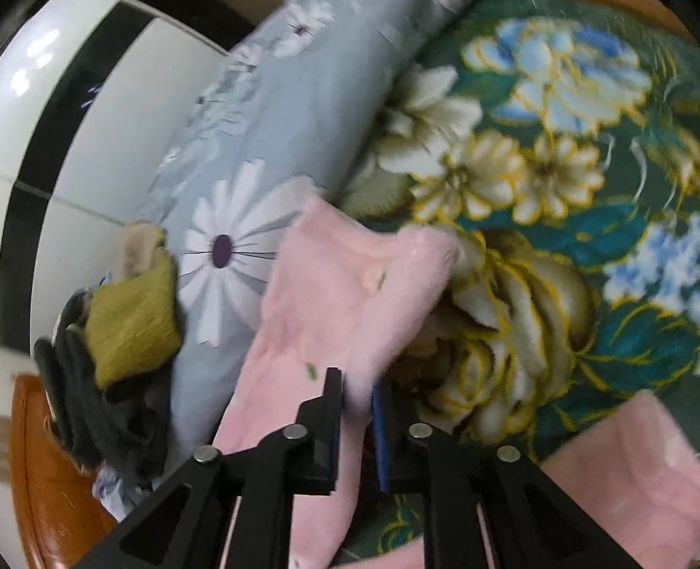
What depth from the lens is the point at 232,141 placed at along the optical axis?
0.279 m

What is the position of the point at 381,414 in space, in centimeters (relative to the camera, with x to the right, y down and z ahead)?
(1.1, 4.4, 9.0)

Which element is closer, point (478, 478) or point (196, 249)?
point (478, 478)

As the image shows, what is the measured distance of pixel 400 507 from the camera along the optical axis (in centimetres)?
13.7

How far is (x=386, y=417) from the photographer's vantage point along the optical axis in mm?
88

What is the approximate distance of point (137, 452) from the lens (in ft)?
0.741

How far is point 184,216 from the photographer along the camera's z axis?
326 mm

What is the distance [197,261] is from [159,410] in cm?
19.9

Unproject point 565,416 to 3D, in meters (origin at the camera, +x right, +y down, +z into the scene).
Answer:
(0.109, 0.064, 0.103)

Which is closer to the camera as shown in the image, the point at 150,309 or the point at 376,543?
the point at 376,543

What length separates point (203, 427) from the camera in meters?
0.276

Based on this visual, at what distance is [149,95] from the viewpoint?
861 mm

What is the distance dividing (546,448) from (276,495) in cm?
13.2

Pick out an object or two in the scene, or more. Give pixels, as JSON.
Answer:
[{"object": "pink garment", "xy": [340, 303]}]

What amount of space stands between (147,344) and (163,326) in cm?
3.3

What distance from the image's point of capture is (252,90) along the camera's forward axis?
0.978 ft

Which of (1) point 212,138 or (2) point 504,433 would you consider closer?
(2) point 504,433

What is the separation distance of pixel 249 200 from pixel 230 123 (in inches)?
6.54
